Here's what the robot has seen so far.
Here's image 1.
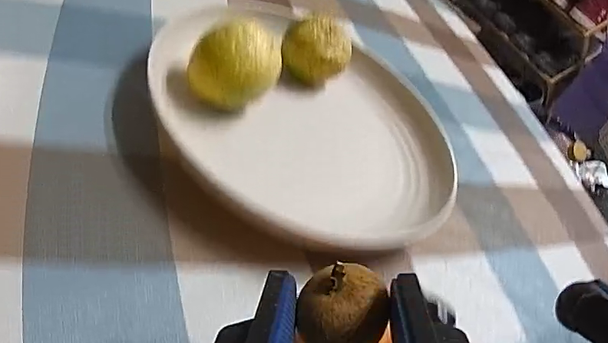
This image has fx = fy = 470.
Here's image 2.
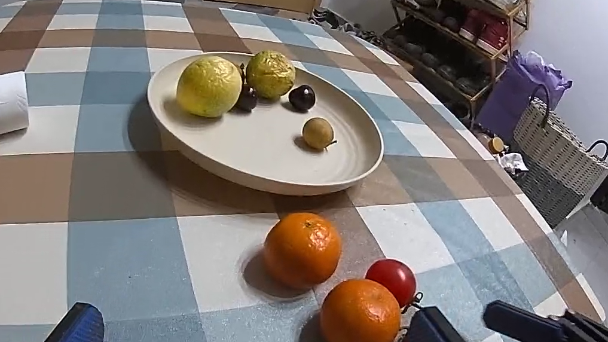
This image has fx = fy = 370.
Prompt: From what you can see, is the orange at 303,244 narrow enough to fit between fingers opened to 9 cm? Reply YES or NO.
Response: YES.

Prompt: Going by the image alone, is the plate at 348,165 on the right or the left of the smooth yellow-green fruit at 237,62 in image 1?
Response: right

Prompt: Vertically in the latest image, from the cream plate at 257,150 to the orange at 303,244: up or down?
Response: down

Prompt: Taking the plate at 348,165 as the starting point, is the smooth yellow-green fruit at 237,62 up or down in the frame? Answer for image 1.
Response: up

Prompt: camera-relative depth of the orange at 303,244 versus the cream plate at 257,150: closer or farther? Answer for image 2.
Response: closer

